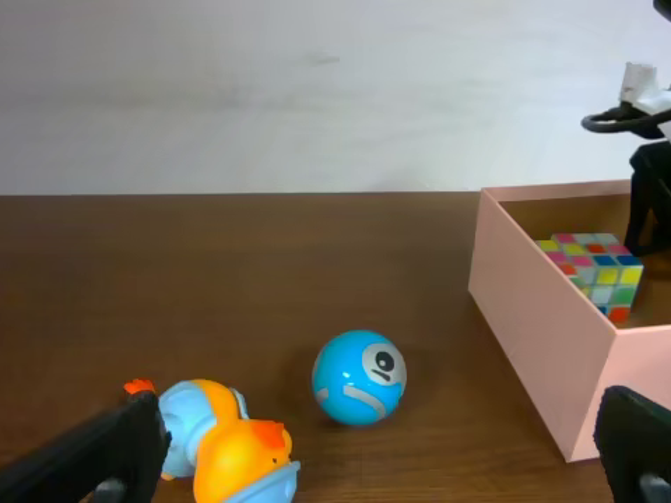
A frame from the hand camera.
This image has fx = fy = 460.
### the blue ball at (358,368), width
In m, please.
That'd be about 0.056 m.

